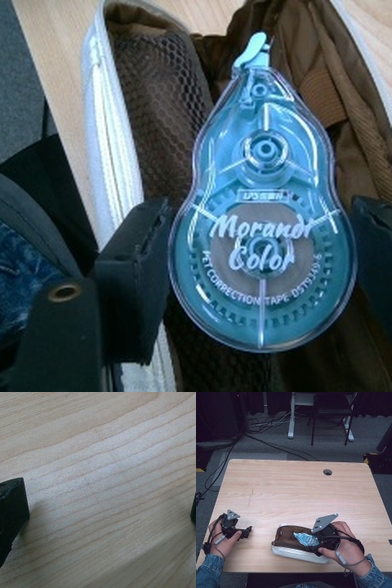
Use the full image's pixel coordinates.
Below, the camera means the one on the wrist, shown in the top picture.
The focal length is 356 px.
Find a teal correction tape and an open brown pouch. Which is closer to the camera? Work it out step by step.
Teal correction tape: at (260, 237), depth ≈ 8.0 cm
Open brown pouch: at (164, 107), depth ≈ 15.5 cm
Depths: 8.0 < 15.5
Closer: teal correction tape
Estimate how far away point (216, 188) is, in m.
0.085
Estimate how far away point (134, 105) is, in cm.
15.6
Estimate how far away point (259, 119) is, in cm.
8.6
